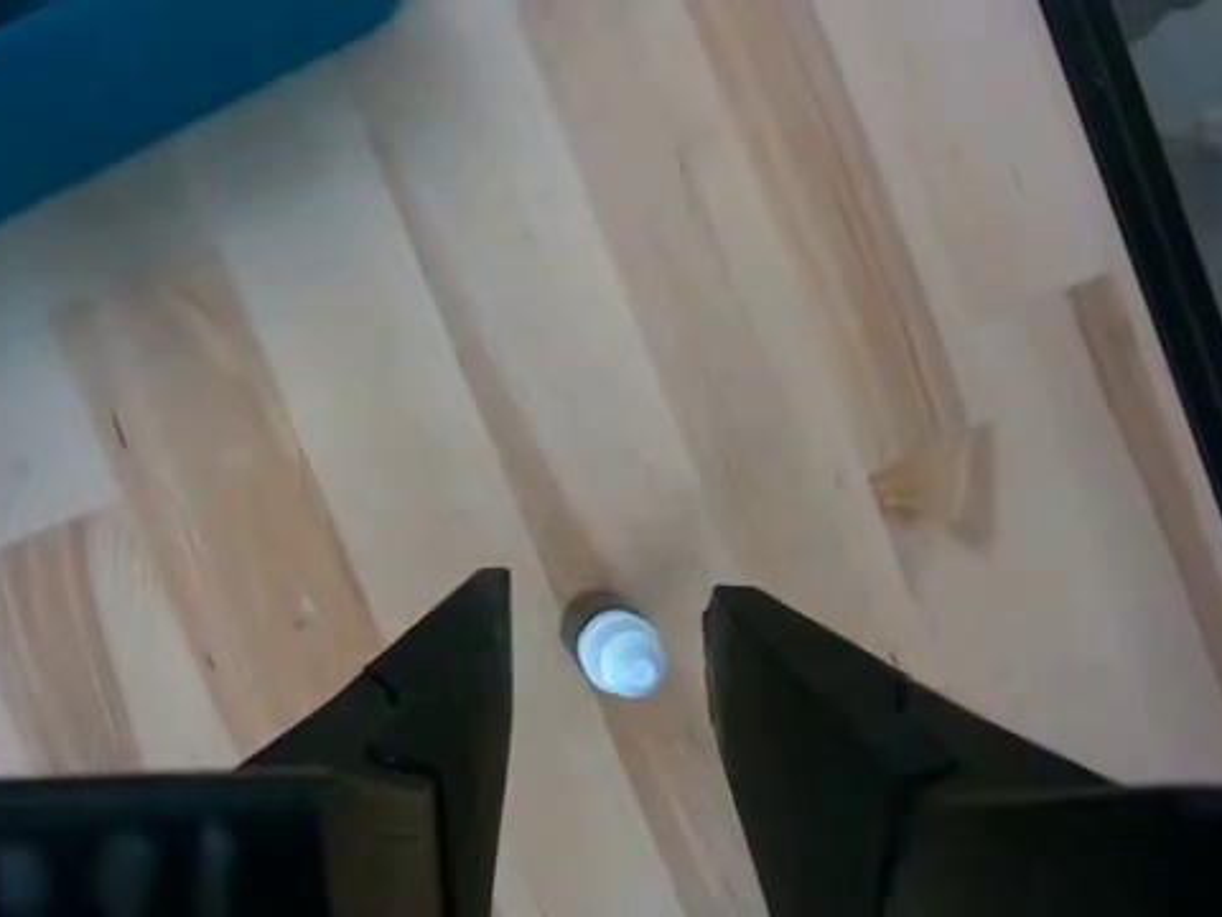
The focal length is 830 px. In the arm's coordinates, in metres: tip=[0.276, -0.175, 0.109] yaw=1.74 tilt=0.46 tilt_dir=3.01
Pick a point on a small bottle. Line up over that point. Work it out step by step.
Small bottle: pixel (614, 640)
Spot straight below the gripper: (529, 577)
Offset right in the picture ≈ 0.013 m
Offset up in the picture ≈ -0.011 m
Picture right, in the arm's axes = (cos(yaw), sin(yaw)) = (cos(1.74), sin(1.74)) = (-0.168, 0.986)
Picture up, in the arm's axes = (-sin(yaw), cos(yaw)) = (-0.986, -0.168)
Move = offset right * picture right + offset up * picture up = 0.013 * (-0.168, 0.986) + (-0.011) * (-0.986, -0.168) = (0.009, 0.015) m
Goal = tip + move = (0.276, -0.175) + (0.009, 0.015) = (0.285, -0.160) m
Length of the move = sqrt(0.009^2 + 0.015^2) = 0.017 m
Lined up already (within 0.02 m)? 0.017 < 0.02, so yes
